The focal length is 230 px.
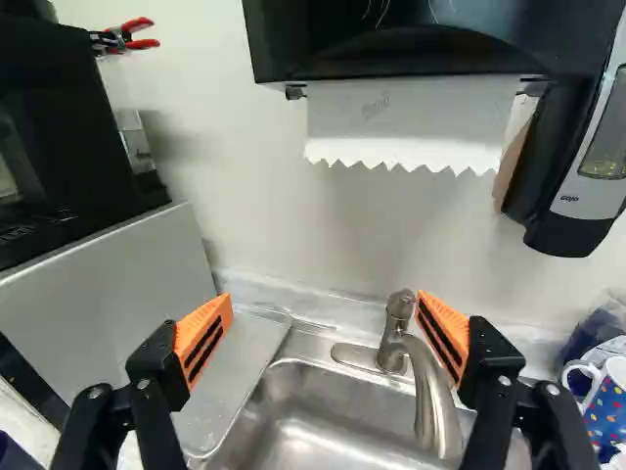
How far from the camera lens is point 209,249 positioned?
26.04 inches

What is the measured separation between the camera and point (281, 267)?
2.012 ft

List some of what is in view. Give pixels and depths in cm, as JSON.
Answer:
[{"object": "faucet", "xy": [431, 392], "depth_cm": 26.8}]

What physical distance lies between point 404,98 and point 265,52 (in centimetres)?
13.6

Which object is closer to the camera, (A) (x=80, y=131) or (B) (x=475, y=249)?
(A) (x=80, y=131)

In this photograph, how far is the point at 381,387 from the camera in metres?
0.473

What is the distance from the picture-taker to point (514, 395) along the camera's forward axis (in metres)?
0.095

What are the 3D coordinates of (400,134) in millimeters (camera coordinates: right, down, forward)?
(80, -109, 230)

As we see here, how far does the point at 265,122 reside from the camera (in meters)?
0.446

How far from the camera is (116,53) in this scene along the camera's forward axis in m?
0.360

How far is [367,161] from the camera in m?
0.247

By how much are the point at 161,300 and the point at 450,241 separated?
60.2 cm

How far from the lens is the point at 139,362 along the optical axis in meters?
0.102

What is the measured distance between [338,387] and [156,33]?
31.50 inches

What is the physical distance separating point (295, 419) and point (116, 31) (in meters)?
0.833

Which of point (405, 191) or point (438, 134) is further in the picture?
point (405, 191)

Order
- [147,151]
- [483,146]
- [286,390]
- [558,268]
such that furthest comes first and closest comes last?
[286,390]
[147,151]
[558,268]
[483,146]

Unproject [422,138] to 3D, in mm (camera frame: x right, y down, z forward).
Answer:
(100, -104, 226)
